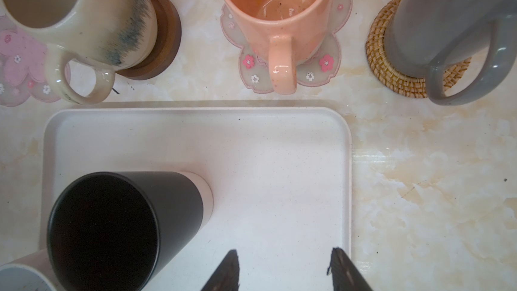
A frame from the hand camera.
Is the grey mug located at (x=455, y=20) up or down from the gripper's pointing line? up
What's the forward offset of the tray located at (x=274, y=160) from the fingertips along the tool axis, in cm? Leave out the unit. 13.8
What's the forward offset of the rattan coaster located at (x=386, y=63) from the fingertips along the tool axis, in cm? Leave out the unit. 17.0
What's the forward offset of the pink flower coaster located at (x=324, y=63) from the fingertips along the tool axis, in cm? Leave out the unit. 18.2
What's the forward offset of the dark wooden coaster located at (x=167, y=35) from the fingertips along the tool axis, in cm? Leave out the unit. 21.2
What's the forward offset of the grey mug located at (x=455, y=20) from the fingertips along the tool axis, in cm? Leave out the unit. 8.9
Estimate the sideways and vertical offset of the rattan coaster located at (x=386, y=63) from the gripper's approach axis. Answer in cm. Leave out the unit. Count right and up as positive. (11.3, 6.3)
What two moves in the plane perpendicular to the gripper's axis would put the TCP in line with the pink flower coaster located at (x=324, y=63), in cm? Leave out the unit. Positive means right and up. (4.9, 6.2)
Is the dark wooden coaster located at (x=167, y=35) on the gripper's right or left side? left
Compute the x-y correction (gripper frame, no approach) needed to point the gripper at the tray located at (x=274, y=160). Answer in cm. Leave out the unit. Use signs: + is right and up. (-0.8, -3.1)
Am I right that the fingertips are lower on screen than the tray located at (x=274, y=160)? yes
